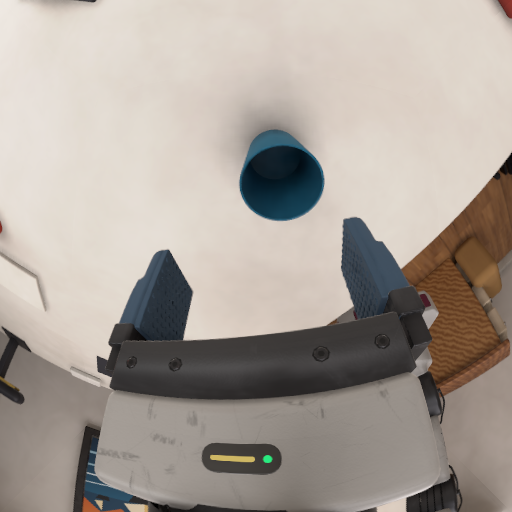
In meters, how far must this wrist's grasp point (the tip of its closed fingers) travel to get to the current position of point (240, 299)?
0.302

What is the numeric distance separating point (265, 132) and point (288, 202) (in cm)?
8.0

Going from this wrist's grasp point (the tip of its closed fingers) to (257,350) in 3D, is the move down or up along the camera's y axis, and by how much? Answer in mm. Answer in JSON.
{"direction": "down", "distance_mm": 25}

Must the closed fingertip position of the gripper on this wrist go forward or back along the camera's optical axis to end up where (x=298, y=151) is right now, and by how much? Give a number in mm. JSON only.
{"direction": "forward", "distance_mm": 108}

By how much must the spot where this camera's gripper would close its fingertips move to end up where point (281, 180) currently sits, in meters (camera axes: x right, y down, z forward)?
(0.028, -0.089, 0.126)

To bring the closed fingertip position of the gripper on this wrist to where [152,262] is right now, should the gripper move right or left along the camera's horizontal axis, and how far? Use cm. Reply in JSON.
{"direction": "left", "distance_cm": 5.7}

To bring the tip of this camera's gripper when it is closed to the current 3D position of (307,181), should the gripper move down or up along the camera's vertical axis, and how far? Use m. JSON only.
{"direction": "up", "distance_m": 0.075}

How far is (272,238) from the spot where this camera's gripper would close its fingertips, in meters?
0.202

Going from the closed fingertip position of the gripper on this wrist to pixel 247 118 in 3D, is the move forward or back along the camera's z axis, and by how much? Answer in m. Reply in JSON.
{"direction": "forward", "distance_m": 0.091}

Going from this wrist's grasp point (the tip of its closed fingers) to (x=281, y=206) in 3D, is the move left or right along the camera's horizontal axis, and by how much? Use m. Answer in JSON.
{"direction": "right", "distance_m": 0.023}

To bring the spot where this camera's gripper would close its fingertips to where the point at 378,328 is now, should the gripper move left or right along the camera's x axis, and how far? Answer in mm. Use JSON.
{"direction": "right", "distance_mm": 34}

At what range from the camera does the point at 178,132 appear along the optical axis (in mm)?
230

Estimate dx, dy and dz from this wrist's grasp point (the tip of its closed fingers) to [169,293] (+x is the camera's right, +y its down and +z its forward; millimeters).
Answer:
(-48, 18, -13)

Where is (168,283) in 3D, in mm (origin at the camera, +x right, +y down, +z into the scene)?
(-46, 15, 117)

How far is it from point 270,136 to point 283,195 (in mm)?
63

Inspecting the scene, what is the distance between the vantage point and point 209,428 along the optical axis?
47 millimetres

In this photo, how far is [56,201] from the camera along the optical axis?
0.899 ft

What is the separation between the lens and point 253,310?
17.51 inches

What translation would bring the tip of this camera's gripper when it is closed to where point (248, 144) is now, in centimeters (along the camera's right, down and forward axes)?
(-1.0, -12.7, 11.1)

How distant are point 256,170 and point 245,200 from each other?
3.22 inches
